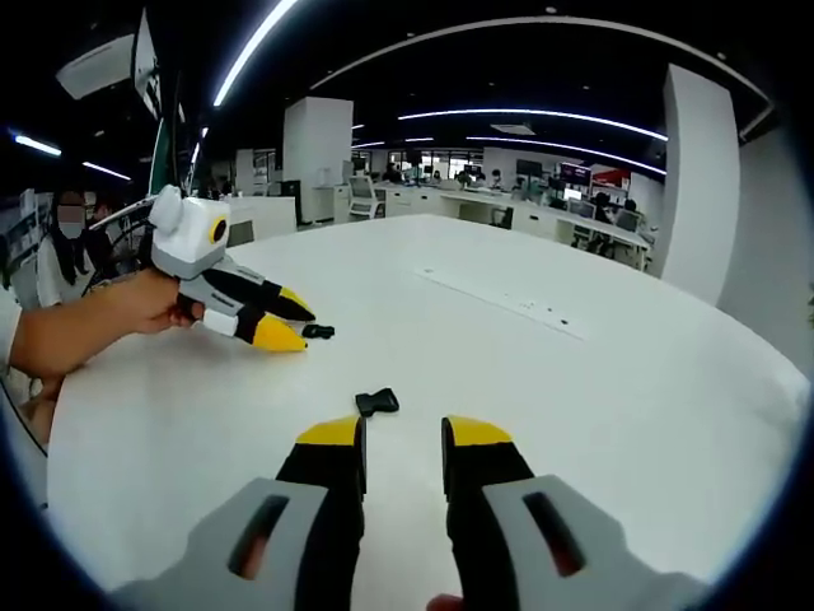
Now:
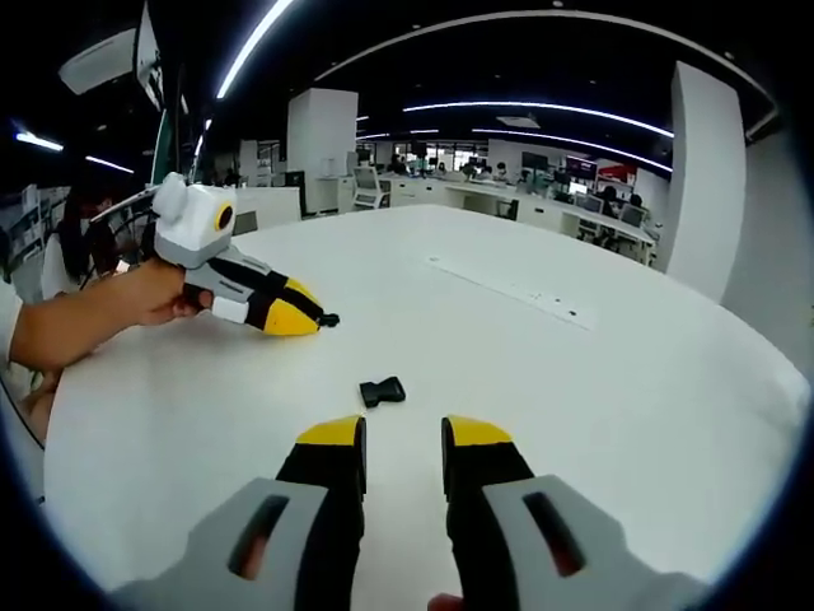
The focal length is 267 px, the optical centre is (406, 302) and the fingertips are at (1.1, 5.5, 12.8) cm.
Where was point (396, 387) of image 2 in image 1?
[390, 398]
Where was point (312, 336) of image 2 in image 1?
[301, 352]
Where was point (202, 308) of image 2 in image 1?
[195, 319]
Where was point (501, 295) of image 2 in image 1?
[494, 306]
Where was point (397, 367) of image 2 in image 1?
[390, 378]
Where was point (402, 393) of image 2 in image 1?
[396, 404]
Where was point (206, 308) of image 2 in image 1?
[198, 320]
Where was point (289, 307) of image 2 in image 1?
[277, 322]
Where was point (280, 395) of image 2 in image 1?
[275, 406]
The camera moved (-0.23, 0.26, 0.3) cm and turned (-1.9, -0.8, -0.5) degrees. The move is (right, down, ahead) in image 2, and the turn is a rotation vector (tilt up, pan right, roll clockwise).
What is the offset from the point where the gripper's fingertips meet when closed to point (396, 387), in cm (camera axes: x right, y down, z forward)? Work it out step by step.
In image 1: (390, 398)
Lens distortion: small
With the camera's turn undone = (390, 398) rotated by (1.9, 0.8, 0.5) degrees = (393, 388)
Disparity in x = 393 - 396 = -3 px, too small to triangulate
Depth ≈ 17.8 cm
Right of the camera ≈ -0.7 cm
Down from the camera ≈ 5.9 cm
From the fingertips = (right, down, depth) - fingertips = (-0.7, 5.9, 17.8) - (1.1, 5.5, 12.8) = (-1.8, 0.4, 5.0) cm
Between the fingers? no
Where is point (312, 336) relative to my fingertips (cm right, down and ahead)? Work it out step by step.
In image 1: (301, 352)
Lens distortion: small
With the camera's turn undone = (301, 352) rotated by (1.9, 0.8, 0.5) degrees = (305, 342)
Disparity in x = 305 - 312 = -7 px, too small to triangulate
Depth ≈ 23.5 cm
Right of the camera ≈ -8.7 cm
Down from the camera ≈ 3.2 cm
From the fingertips = (right, down, depth) - fingertips = (-8.7, 3.2, 23.5) - (1.1, 5.5, 12.8) = (-9.8, -2.3, 10.7) cm
Between the fingers? no
